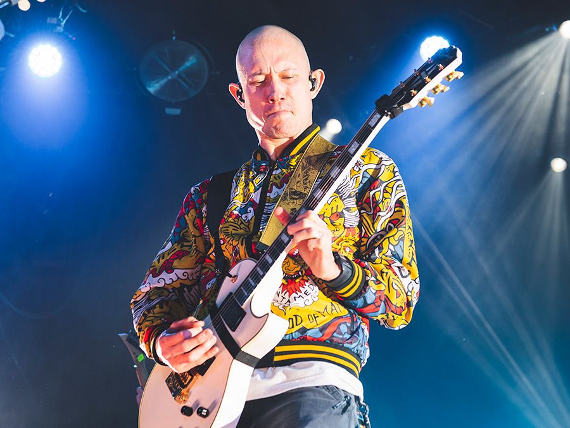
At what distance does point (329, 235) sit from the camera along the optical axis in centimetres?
170

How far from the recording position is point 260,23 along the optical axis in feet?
15.2

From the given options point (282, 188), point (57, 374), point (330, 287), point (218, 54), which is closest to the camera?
point (330, 287)

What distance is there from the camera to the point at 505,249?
4.30m

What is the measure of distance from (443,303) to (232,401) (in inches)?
108

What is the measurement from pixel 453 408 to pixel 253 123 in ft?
8.66

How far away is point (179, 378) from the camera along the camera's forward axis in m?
1.91

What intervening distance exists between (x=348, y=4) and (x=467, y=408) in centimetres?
303

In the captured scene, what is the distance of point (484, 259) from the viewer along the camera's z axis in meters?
4.29

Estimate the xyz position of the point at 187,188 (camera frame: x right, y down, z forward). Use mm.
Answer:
(-695, -180, 4305)

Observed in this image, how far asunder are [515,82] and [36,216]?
3.53 metres

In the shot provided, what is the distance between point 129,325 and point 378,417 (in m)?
1.75

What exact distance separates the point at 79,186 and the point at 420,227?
7.86 feet

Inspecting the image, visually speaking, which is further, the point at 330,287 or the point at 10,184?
the point at 10,184

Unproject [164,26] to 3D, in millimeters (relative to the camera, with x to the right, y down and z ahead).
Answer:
(-886, -1372, 4446)

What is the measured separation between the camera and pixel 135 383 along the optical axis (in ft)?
12.9

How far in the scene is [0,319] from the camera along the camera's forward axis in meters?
3.84

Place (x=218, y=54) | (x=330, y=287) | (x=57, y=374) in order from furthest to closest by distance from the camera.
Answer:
1. (x=218, y=54)
2. (x=57, y=374)
3. (x=330, y=287)

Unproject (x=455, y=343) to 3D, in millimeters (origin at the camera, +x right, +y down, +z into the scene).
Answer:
(1155, 882, 4150)

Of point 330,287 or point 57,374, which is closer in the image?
point 330,287

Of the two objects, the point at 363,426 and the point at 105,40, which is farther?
the point at 105,40

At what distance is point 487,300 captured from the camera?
167 inches

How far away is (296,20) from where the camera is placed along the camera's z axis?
15.2ft
